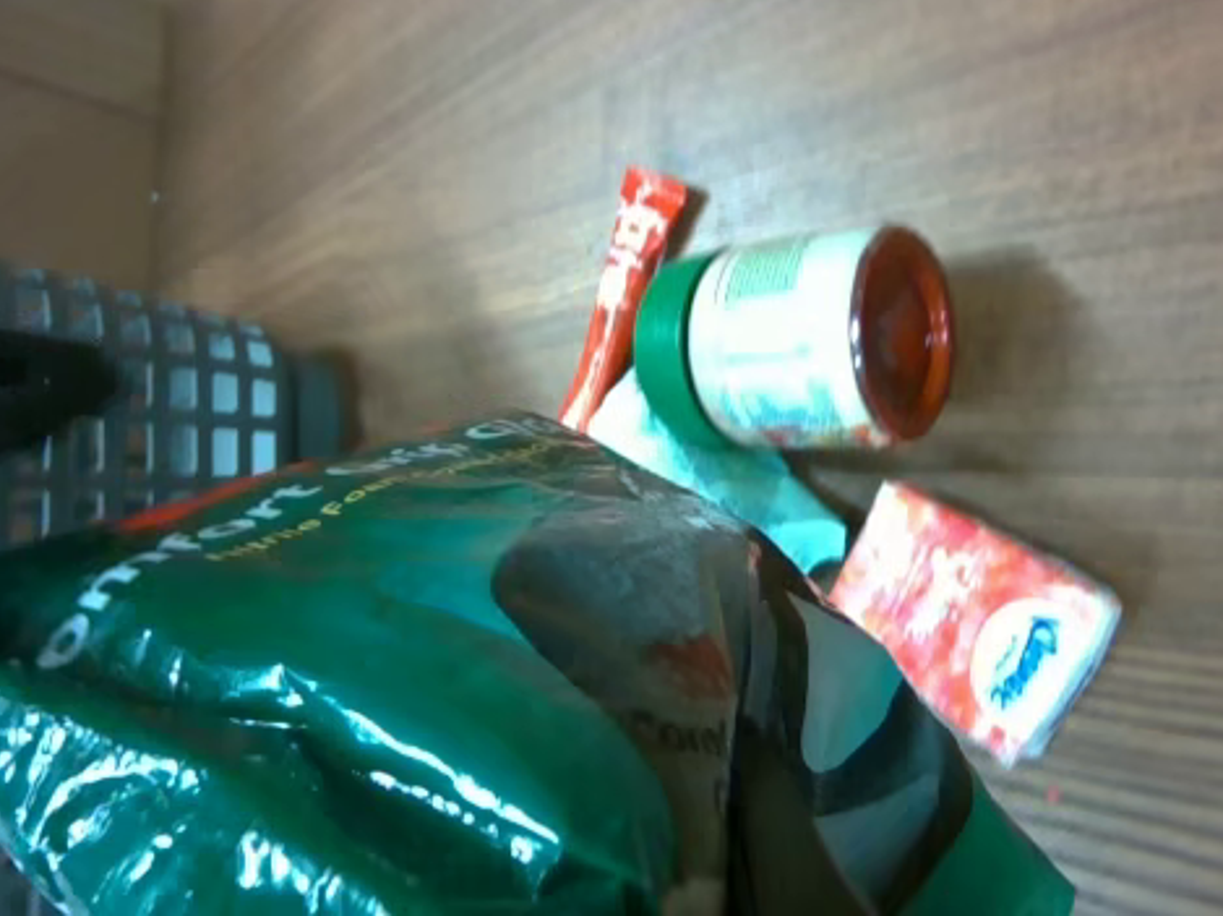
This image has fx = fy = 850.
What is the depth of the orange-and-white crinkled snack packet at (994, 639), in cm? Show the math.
Physical size ≈ 7.3 cm
Edge pixels: (854, 551), (1077, 691)
Apparent size = sqrt((1077 - 854)^2 + (691 - 551)^2) = 263 px
Distance = focal length * physical size / apparent size = 850 * 7.3 / 263 = 23.6 cm
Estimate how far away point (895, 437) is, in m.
0.244
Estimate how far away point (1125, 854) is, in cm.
23.4
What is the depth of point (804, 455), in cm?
31.0
